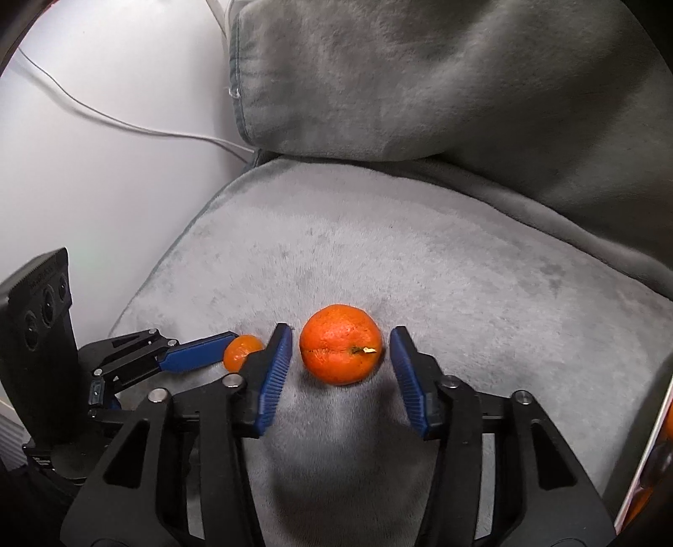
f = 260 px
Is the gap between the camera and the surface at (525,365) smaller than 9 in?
Yep.

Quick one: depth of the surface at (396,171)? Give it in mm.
Approximately 213 mm.

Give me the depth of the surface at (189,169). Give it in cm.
Approximately 25.9 cm.

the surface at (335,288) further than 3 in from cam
Yep.

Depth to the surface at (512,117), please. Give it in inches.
Approximately 4.2 in.

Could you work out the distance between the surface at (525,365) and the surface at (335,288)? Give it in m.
Approximately 0.125 m.

